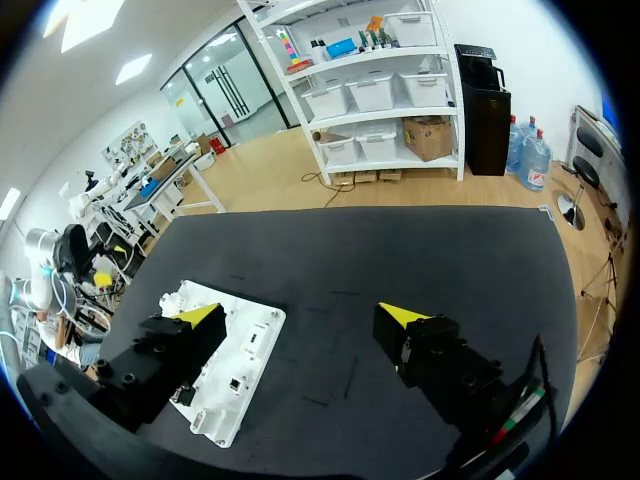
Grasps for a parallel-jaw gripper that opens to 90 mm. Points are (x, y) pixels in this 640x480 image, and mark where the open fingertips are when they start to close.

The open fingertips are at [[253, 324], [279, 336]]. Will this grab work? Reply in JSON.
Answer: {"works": true}

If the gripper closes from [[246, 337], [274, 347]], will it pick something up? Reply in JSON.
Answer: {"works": true}

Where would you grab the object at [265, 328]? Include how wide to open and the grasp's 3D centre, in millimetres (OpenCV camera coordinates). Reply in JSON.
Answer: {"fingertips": [[243, 362], [277, 318]], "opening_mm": 88, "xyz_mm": [-71, 155, 275]}

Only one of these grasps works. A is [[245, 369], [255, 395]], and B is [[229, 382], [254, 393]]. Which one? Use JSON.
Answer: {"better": "B", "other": "slips"}

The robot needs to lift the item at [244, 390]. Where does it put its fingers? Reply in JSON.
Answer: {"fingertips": [[226, 378], [259, 394]]}

